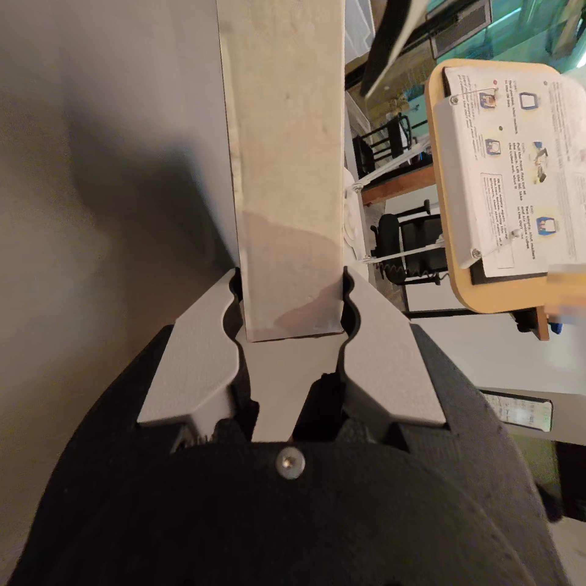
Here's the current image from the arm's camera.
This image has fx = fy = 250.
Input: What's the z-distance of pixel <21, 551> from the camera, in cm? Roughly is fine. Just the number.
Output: 10
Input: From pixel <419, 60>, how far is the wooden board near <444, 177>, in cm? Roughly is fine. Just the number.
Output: 381
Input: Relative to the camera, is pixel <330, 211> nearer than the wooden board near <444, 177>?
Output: Yes
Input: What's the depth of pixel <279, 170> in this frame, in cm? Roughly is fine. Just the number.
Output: 11
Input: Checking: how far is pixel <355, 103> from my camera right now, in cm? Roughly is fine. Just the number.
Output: 331
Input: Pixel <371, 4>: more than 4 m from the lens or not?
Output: No
